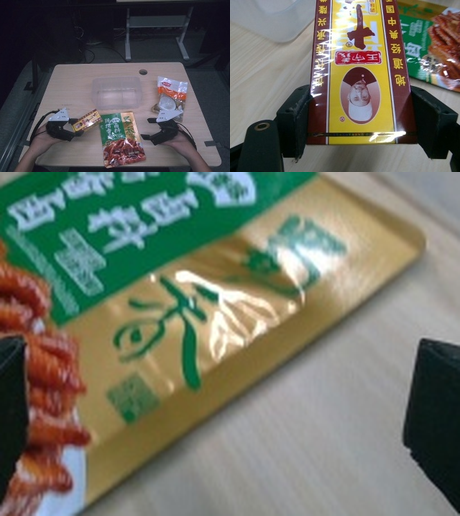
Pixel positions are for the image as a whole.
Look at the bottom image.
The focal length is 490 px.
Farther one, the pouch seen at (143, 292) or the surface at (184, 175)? the surface at (184, 175)
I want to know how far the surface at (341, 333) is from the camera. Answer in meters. around 0.182 meters
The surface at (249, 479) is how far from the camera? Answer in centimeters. around 15.2 centimeters
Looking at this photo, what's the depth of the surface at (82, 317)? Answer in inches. around 6.7 inches
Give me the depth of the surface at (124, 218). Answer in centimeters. around 20.1 centimeters
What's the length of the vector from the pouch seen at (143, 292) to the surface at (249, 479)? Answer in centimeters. around 7.6 centimeters
